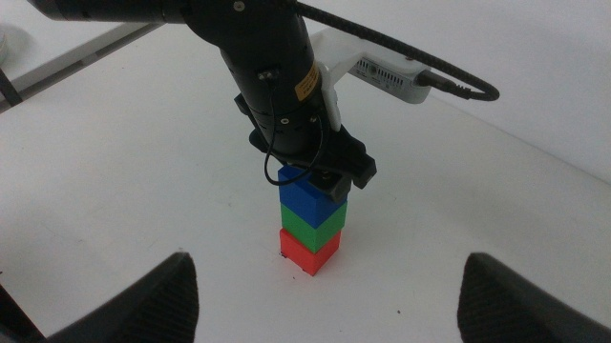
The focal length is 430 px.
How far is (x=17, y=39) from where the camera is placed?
74.6 centimetres

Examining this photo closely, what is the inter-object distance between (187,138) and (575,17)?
0.508m

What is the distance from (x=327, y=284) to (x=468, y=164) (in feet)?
0.888

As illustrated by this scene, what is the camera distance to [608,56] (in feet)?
1.624

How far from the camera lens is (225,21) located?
0.212m

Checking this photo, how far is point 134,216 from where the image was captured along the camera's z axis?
539mm

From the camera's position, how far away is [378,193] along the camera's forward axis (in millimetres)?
573

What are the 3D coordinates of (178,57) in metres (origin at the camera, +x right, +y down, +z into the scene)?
(-0.213, -0.188, 0.722)

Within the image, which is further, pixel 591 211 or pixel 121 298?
pixel 591 211

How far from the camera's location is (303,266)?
1.629ft

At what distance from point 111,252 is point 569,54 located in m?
0.594

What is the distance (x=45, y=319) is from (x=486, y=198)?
1.781ft

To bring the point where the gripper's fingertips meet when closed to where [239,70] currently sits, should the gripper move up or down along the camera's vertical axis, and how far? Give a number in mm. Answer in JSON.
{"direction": "up", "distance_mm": 89}

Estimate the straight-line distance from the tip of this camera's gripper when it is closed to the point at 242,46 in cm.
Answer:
15.0

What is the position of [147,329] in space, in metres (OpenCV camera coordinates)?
(-0.031, 0.031, 0.086)

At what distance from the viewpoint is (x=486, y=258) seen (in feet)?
0.370

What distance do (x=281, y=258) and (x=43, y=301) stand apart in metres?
0.263

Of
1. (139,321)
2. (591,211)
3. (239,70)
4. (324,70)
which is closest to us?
(139,321)

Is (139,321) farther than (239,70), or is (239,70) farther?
(239,70)

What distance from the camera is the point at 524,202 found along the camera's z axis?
0.572 meters

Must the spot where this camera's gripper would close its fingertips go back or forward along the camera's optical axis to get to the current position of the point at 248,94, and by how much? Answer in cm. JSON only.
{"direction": "forward", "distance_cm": 15.1}

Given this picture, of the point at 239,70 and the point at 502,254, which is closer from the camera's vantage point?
the point at 239,70

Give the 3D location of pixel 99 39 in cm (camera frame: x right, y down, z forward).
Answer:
(-36.2, -23.0, 76.3)

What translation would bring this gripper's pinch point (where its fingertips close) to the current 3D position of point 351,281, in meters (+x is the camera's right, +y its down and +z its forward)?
(0.046, 0.096, 0.376)

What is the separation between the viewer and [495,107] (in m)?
0.631

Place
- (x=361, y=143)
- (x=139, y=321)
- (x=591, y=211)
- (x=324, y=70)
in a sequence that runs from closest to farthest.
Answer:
(x=139, y=321)
(x=324, y=70)
(x=361, y=143)
(x=591, y=211)

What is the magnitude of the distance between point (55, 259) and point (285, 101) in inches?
15.40
